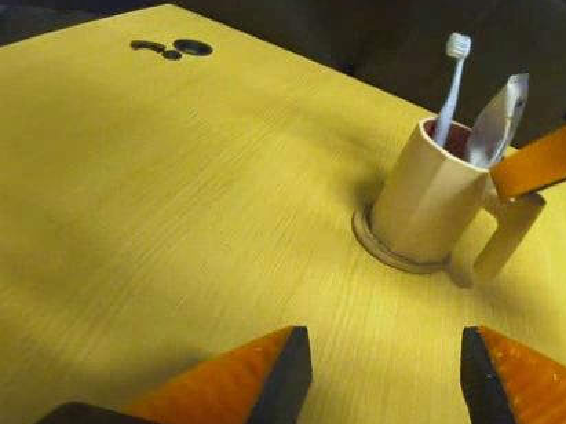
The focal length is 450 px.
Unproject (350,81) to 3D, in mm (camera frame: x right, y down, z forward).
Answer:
(92, -209, 596)

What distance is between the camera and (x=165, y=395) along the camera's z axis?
0.115 meters

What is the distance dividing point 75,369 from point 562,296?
380 millimetres

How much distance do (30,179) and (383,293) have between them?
27.4 centimetres

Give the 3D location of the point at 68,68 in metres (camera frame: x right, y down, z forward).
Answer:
(-0.244, -0.159, 0.419)

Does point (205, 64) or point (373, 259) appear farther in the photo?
point (205, 64)

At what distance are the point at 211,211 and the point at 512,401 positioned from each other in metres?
0.262

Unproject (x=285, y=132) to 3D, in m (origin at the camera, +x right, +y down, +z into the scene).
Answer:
(0.002, -0.091, 0.443)

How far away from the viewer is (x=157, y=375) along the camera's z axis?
21.7 centimetres

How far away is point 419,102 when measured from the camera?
587 mm

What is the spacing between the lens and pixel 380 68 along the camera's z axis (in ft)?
1.880

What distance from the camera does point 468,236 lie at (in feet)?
1.247

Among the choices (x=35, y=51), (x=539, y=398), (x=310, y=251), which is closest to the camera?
(x=539, y=398)

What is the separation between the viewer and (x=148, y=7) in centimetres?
60.8

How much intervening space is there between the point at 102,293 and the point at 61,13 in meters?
0.575

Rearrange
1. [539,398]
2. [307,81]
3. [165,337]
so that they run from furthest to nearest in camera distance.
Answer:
1. [307,81]
2. [165,337]
3. [539,398]

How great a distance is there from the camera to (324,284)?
0.299 meters

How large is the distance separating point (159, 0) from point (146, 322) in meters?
0.574

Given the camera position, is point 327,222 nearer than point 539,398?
No

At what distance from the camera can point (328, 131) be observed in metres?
0.467

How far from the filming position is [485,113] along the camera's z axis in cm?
27.6

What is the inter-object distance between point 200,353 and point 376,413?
104 mm

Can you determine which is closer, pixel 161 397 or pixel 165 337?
pixel 161 397
